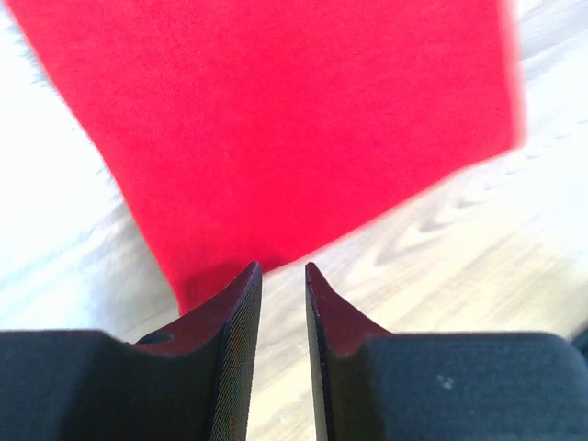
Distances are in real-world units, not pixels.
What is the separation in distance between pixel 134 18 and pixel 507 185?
22.9cm

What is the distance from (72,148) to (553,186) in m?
0.29

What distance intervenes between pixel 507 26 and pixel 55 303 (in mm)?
269

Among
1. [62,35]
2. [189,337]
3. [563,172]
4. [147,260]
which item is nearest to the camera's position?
[189,337]

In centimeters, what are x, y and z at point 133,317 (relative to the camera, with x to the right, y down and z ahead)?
(-7.4, 4.2, 16.2)

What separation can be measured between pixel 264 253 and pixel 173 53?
0.313 feet

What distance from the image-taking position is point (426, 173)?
0.672ft

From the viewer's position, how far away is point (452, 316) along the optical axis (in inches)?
9.70

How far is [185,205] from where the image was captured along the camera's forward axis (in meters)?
0.16

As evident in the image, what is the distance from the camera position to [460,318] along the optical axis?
9.85 inches

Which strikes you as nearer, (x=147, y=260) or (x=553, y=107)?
(x=147, y=260)

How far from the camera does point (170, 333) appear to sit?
77 millimetres

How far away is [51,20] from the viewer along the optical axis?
0.404 ft

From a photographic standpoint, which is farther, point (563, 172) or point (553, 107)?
point (563, 172)

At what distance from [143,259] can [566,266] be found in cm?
31.1

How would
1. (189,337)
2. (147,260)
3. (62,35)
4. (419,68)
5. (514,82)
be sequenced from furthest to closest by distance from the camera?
(514,82) > (419,68) > (147,260) > (62,35) > (189,337)

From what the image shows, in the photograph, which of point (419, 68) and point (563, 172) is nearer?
point (419, 68)

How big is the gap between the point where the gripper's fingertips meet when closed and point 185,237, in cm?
4.7

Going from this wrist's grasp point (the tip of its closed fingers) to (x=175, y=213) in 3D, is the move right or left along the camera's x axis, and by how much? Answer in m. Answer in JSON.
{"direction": "left", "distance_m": 0.047}

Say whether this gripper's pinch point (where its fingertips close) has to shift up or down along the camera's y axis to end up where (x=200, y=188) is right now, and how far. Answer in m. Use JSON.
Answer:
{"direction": "up", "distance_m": 0.035}

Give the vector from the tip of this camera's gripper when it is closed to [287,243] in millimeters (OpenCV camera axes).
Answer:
(2, -9, 33)

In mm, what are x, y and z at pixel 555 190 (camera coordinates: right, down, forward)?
(185, -25, 255)

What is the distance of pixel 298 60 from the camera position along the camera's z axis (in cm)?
15.7

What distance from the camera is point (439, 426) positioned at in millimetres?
29

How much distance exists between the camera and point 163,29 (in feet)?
0.44

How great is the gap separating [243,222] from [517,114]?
18.4 cm

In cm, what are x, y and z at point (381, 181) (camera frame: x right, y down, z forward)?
(4.6, -2.3, 19.4)
